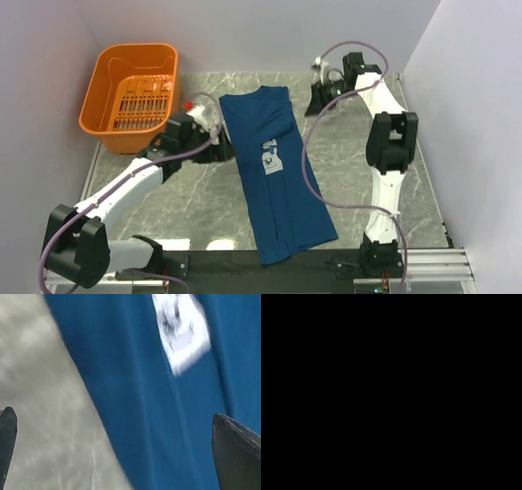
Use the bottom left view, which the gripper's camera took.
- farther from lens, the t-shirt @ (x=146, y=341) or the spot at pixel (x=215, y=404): spot at pixel (x=215, y=404)
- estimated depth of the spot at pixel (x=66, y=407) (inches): 11.1
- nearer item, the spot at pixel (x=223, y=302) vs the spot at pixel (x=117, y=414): spot at pixel (x=117, y=414)
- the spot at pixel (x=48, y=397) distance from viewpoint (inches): 10.7
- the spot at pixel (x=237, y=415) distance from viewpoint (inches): 15.2
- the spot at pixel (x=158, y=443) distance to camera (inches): 13.0
